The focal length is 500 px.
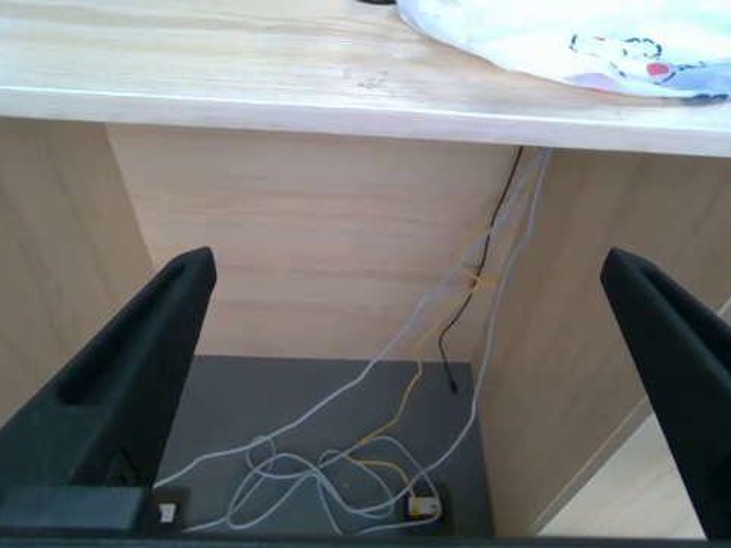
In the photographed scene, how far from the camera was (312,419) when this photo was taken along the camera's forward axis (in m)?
1.174

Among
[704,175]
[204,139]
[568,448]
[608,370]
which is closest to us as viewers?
[704,175]

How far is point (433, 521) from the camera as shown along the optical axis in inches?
41.02

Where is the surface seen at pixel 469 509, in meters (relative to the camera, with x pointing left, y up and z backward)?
(-0.222, -0.499, -1.062)

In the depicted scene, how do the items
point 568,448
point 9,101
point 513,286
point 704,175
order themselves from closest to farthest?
1. point 9,101
2. point 704,175
3. point 568,448
4. point 513,286

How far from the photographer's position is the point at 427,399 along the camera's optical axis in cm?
121.3

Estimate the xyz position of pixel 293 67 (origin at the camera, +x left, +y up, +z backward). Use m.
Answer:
(0.045, 0.129, -0.320)

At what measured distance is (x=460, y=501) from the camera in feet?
3.510

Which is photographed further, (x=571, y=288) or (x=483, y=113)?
(x=571, y=288)

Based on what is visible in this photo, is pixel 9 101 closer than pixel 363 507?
Yes

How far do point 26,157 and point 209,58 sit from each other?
19.04 inches

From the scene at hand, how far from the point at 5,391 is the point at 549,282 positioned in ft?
2.566

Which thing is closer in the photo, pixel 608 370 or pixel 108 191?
pixel 608 370

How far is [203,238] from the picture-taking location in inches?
40.13

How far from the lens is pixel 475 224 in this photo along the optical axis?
3.207 feet

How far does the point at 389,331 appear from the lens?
121.0 centimetres

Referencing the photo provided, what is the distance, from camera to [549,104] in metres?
0.303

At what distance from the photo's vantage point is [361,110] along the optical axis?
0.930 ft

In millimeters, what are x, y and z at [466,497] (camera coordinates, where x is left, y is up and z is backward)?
(-218, -480, -1078)

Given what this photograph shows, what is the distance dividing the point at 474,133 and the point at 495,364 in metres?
0.855

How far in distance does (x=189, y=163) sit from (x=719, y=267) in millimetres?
793

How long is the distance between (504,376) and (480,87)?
2.615ft

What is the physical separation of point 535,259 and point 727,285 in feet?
1.429
